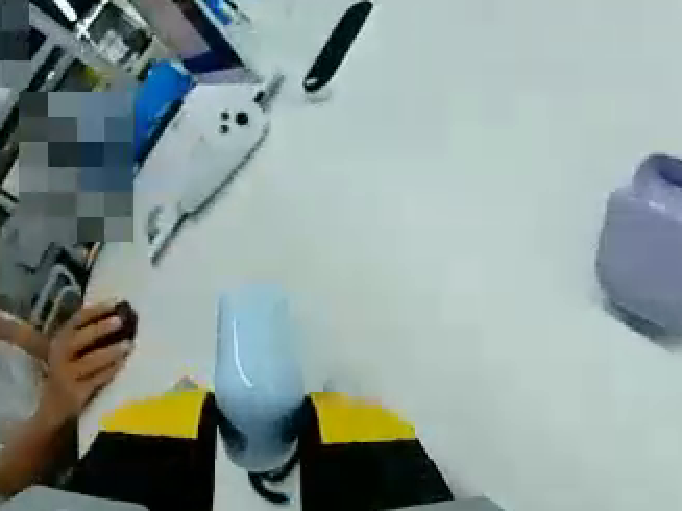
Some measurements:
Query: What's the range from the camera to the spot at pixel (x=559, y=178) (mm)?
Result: From the viewpoint of this photo, the spot at pixel (x=559, y=178) is 177 millimetres away.
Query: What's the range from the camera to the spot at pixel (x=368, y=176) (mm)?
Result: From the viewpoint of this photo, the spot at pixel (x=368, y=176) is 276 millimetres away.
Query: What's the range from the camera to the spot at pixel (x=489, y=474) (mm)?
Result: From the viewpoint of this photo, the spot at pixel (x=489, y=474) is 141 millimetres away.
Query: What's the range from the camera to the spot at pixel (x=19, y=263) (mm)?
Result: From the viewpoint of this photo, the spot at pixel (x=19, y=263) is 1761 millimetres away.
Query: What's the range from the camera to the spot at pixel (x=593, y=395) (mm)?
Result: From the viewpoint of this photo, the spot at pixel (x=593, y=395) is 130 millimetres away.
